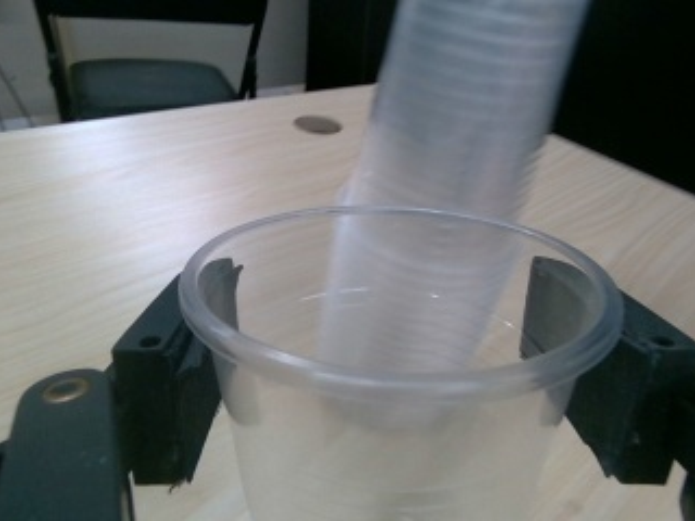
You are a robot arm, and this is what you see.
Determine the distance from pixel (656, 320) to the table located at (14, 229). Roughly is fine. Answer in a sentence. The direct distance between pixel (656, 320) and the table located at (14, 229) works out to 319 mm.
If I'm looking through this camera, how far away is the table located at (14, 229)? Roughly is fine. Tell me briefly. The depth of the table located at (14, 229) is 274 mm.
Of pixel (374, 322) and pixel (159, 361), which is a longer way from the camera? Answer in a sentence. Between pixel (159, 361) and pixel (374, 322), the one that lies farther from the camera is pixel (374, 322).
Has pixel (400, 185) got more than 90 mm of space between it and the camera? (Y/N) Y
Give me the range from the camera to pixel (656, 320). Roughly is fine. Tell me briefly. The distance between the lens and pixel (656, 320) is 78 mm.
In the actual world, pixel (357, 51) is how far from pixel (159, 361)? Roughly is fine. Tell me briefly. The straight-line distance between pixel (357, 51) and pixel (159, 361) is 1465 mm.
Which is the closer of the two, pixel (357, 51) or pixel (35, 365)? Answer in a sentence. Between pixel (357, 51) and pixel (35, 365), the lens is nearest to pixel (35, 365).
